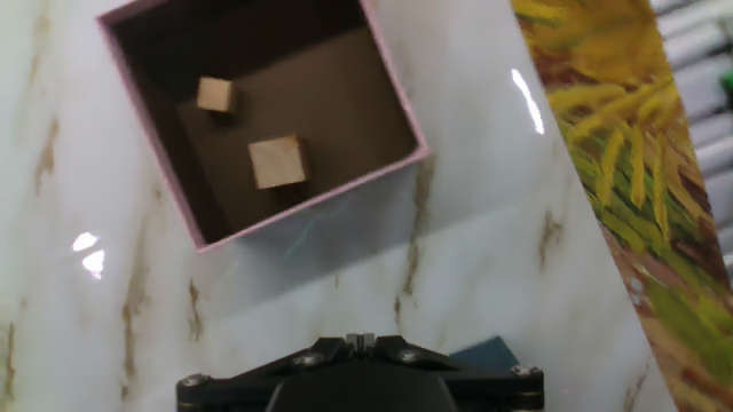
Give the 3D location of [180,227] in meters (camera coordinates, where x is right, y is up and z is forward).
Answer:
(-0.133, -0.018, 0.365)

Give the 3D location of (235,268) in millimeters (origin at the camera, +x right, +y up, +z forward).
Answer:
(-95, -48, 367)

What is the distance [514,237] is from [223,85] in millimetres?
222

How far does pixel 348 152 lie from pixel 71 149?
7.58 inches

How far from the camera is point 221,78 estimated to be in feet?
1.163

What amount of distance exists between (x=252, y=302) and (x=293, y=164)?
109mm

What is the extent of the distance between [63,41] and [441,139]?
0.268 m

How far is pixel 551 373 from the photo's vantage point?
37.0 centimetres

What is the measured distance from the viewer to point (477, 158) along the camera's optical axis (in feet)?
1.180

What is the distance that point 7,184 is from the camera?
36.3 centimetres

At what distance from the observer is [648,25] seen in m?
0.349

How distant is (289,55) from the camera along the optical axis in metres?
0.354

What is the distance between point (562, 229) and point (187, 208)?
0.249 meters

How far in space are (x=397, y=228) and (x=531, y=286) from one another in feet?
0.338

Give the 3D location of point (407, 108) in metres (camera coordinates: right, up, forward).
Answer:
(0.022, 0.054, 0.301)

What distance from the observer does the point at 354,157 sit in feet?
1.175

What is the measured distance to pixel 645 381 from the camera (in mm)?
369

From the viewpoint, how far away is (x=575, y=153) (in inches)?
14.13
